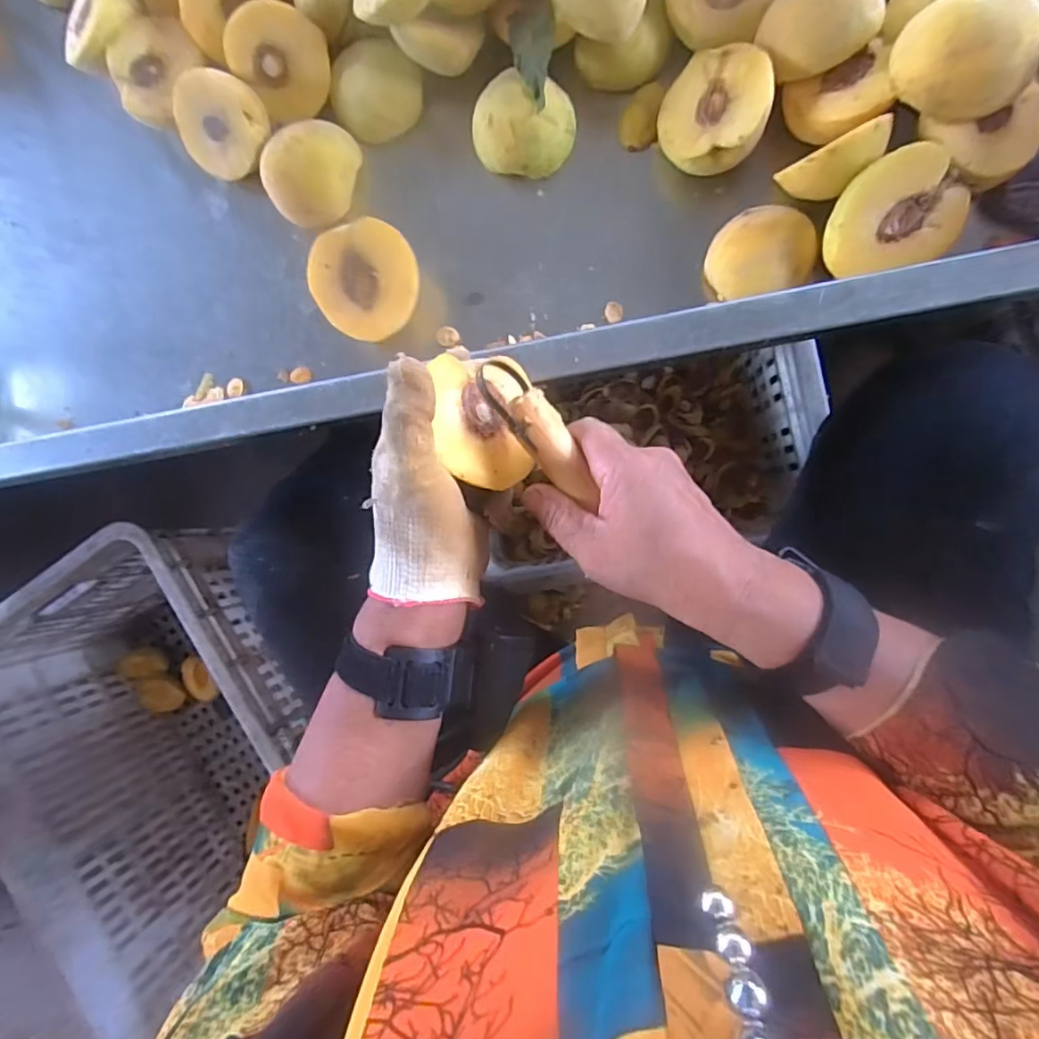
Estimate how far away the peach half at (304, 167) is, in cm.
39.2
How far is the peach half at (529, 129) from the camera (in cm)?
37.6
